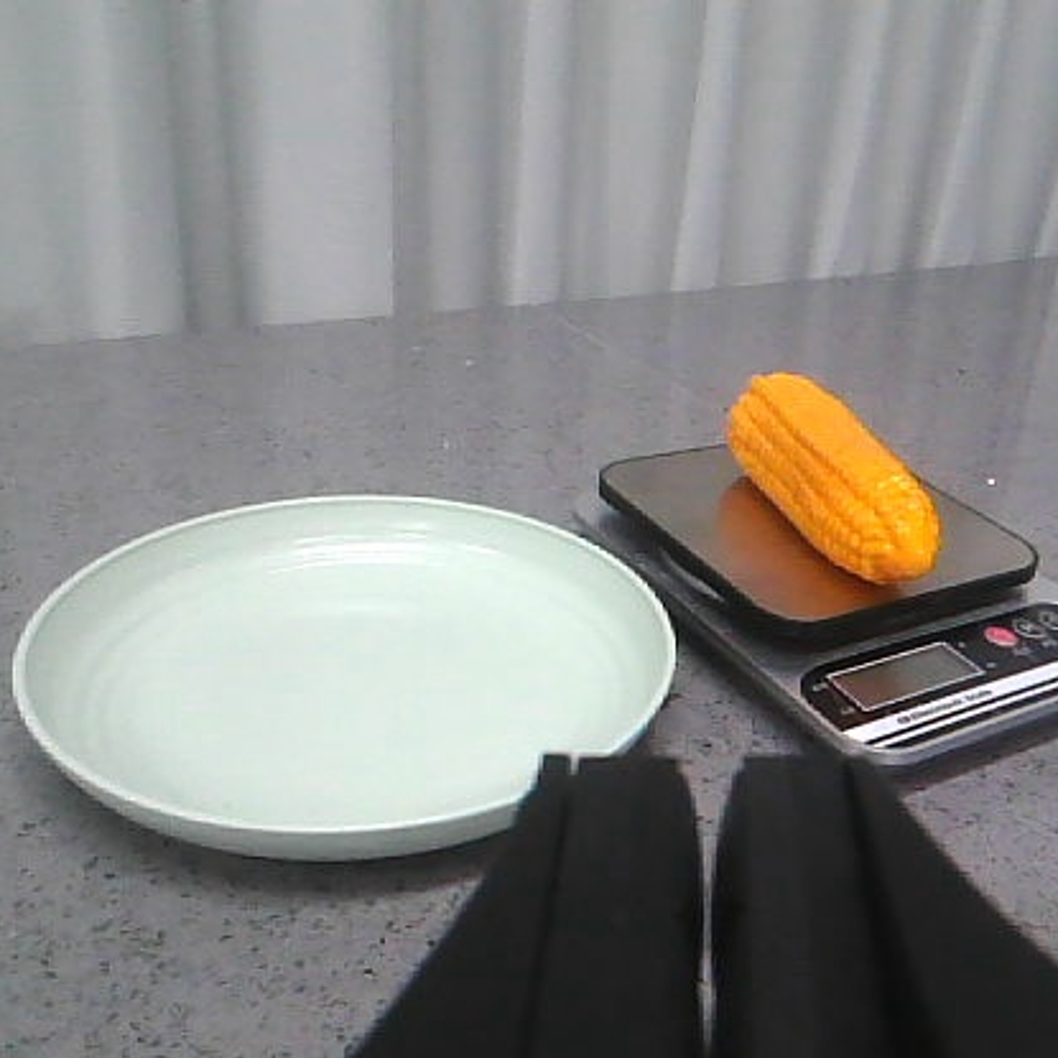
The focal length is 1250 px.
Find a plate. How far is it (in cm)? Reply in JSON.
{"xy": [317, 676], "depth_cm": 41.4}
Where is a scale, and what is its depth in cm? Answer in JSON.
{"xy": [906, 674], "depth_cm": 41.9}
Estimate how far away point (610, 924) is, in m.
0.089
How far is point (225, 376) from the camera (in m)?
0.660
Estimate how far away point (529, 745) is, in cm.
39.0
